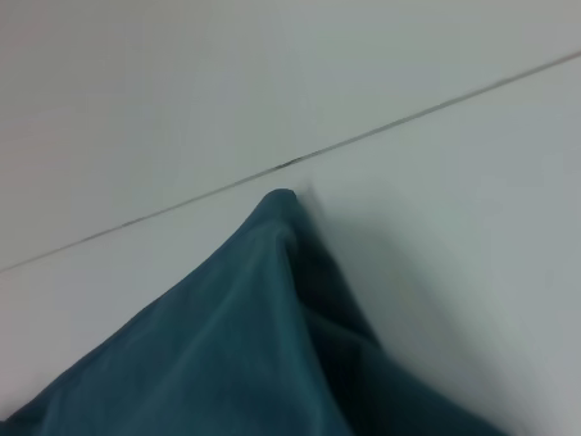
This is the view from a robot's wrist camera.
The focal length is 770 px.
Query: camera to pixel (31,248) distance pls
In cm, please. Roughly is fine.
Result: I'd say 50 cm.
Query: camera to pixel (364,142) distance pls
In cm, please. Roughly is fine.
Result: I'd say 38 cm.
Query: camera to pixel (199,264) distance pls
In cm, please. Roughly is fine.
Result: I'd say 40 cm.
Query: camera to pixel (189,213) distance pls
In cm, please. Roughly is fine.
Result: I'd say 43 cm.
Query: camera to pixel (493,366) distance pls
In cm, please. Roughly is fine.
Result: I'd say 29 cm.
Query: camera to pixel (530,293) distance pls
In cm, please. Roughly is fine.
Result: I'd say 30 cm.
